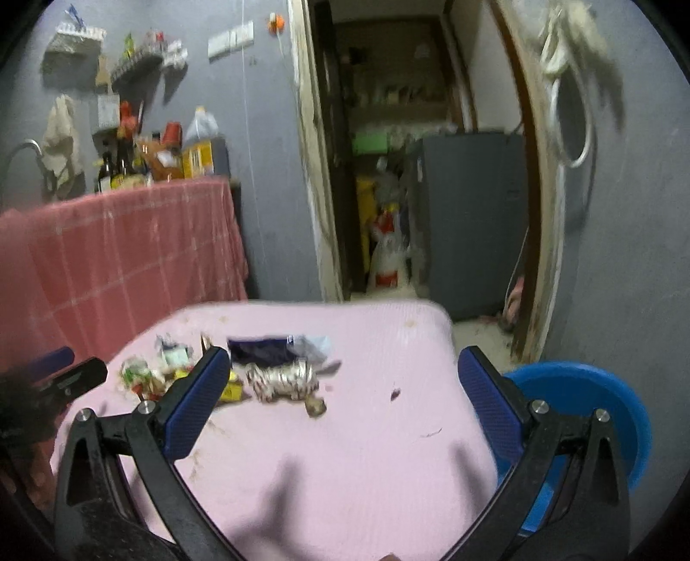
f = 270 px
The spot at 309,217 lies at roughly 728 millimeters from the camera.
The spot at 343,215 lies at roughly 1524 millimeters from the camera.
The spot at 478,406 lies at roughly 81 millimeters from the camera.
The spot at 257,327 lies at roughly 356 millimeters from the camera.
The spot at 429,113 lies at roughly 1634 millimeters from the camera.
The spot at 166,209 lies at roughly 428 millimeters from the camera.
